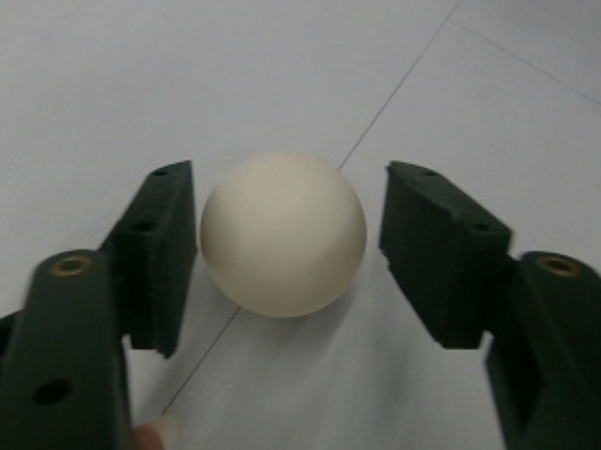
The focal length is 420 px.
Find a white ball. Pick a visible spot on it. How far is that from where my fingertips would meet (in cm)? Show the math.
Where the fingertips would meet: at (280, 213), depth ≈ 10.8 cm
White ball: at (285, 217), depth ≈ 8.6 cm
Forward = object depth - fingertip depth = 8.6 - 10.8 = -2.2 cm
Right of the fingertips ≈ 0.0 cm
Down from the fingertips ≈ 0.2 cm
Distance = √(forward² + right² + down²) = √((-2.2)² + 0.0² + 0.2²) = 2.2 cm
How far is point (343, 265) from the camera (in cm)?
8.9
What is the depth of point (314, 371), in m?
0.111
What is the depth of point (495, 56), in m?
0.157
